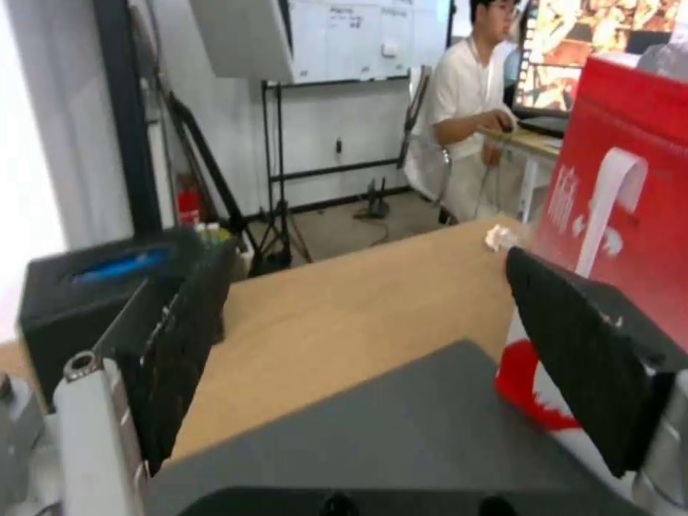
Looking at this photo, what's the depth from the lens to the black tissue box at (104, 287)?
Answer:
Approximately 39.8cm.
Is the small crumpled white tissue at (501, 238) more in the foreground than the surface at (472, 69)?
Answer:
Yes.
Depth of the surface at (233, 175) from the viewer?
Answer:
262.0cm or so.
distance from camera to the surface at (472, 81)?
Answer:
Roughly 190.9cm from the viewpoint.
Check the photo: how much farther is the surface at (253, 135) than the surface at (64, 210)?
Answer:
Approximately 210.8cm.
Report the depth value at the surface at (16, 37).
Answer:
Roughly 42.1cm.
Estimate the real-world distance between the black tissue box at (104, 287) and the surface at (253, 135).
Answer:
That's roughly 235.0cm.
